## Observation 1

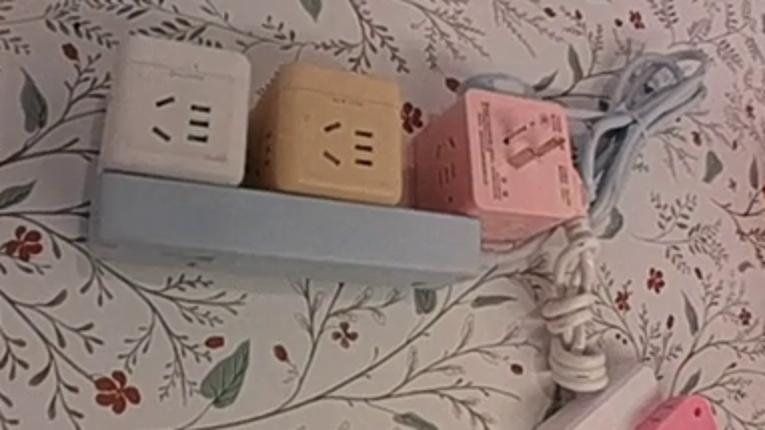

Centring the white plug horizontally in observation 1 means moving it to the right.
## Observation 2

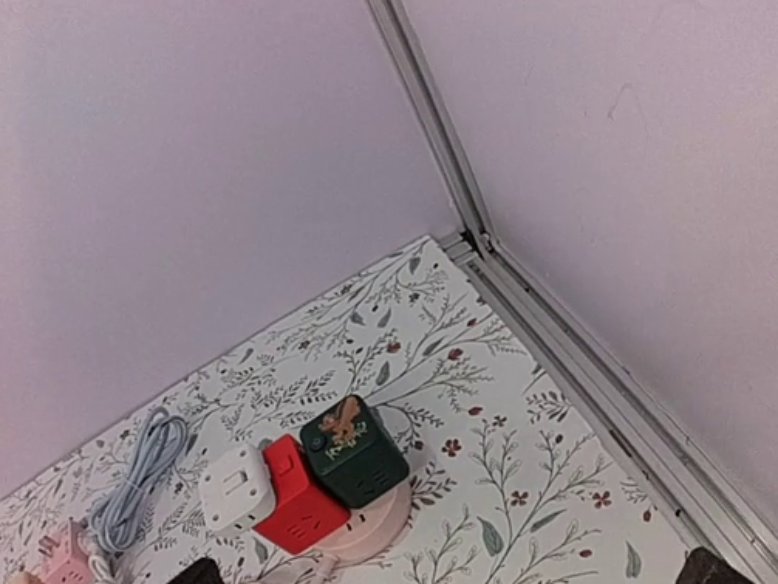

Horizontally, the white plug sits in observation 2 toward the left.
